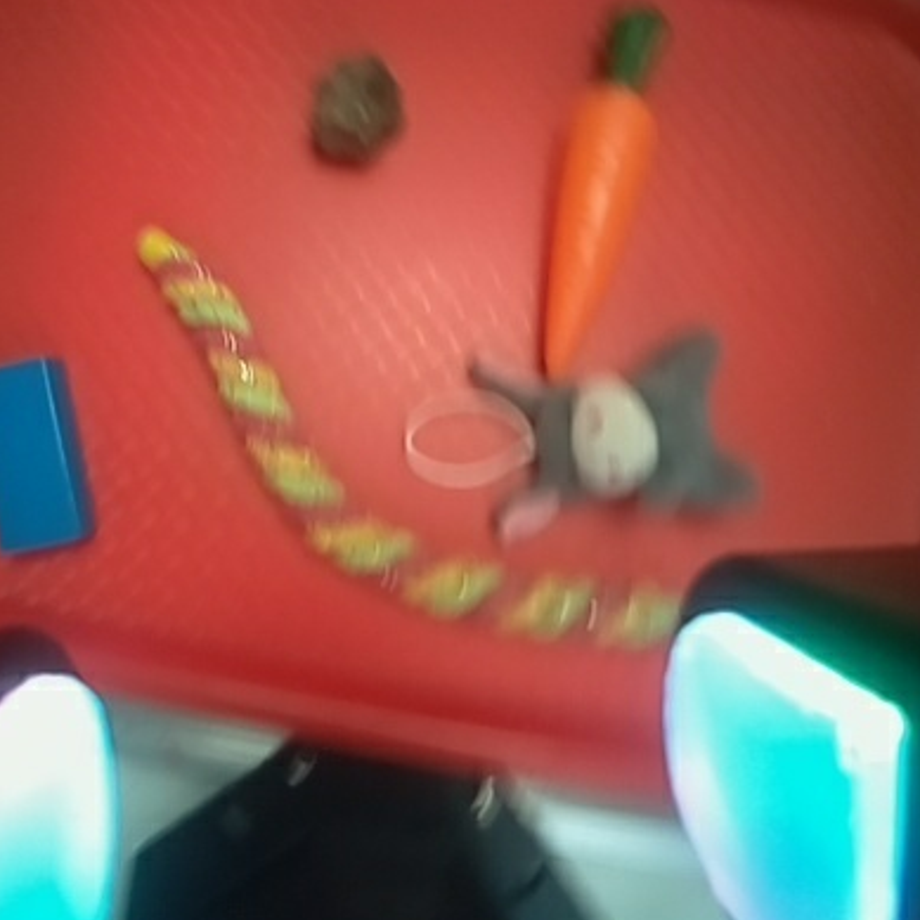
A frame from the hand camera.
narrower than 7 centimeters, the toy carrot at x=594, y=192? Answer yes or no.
yes
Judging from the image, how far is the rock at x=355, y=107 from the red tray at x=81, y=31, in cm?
about 11.0 centimeters
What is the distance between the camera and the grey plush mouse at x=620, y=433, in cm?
about 25.7 centimeters
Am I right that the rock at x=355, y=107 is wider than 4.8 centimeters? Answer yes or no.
no
